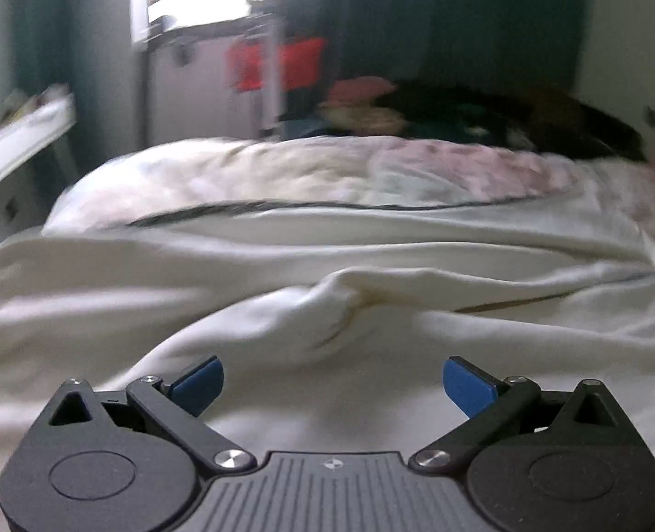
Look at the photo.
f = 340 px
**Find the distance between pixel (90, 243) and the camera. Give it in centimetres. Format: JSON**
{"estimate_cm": 24.9}

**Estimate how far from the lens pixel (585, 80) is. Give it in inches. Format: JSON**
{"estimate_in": 51.4}

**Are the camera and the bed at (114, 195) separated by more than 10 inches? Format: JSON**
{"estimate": true}

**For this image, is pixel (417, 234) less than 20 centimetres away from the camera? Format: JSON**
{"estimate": false}

